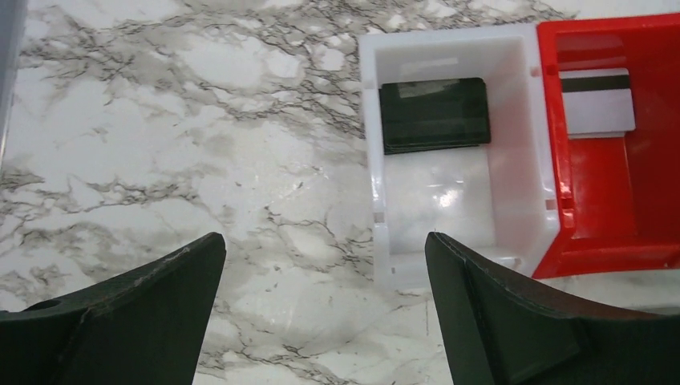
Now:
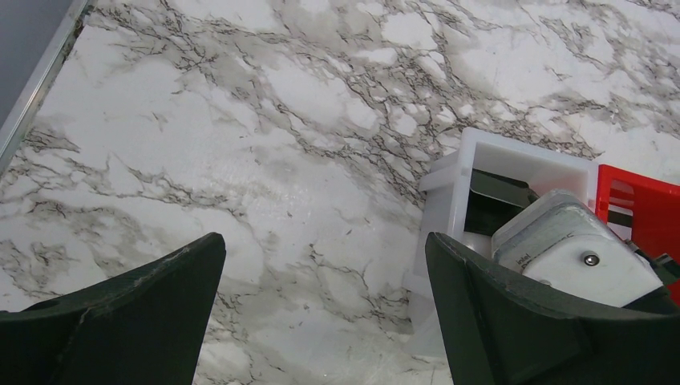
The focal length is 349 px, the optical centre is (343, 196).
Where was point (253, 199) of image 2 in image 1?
[201, 179]
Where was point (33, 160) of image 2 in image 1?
[11, 199]
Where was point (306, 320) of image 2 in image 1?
[280, 280]
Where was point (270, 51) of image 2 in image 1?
[179, 34]
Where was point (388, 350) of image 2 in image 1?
[371, 291]
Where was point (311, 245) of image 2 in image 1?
[266, 208]
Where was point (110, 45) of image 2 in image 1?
[41, 80]
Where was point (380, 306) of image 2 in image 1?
[351, 250]
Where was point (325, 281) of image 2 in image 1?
[289, 239]
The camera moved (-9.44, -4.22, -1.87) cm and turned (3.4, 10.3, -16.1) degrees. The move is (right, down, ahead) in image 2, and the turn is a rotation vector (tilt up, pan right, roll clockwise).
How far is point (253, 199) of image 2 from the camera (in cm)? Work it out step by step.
In image 1: (201, 179)
Lens distortion: small
Without the rotation = (201, 179) rotated by (-3.4, -10.3, 16.1) degrees = (132, 147)
Parallax in x = 132 - 253 = -121 px
Pixels from centre = 132 - 343 = -211 px
Depth = (focal length · move right - pixels from centre · move ahead) / parallax = (349 · (-9.44) - (-211) · (-1.87)) / (-121) = (-3294.56 - 394.57) / (-121) = -3689.13 / (-121) = 30.5 cm
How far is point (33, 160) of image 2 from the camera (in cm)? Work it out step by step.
In image 1: (11, 199)
Lens distortion: small
Without the rotation = (11, 199) rotated by (-3.4, -10.3, 16.1) degrees = (-118, 100)
Parallax in x = -118 - 33 = -151 px
Pixels from centre = -118 - 343 = -461 px
Depth = (focal length · move right - pixels from centre · move ahead) / parallax = (349 · (-9.44) - (-461) · (-1.87)) / (-151) = (-3294.56 - 862.07) / (-151) = -4156.63 / (-151) = 27.5 cm
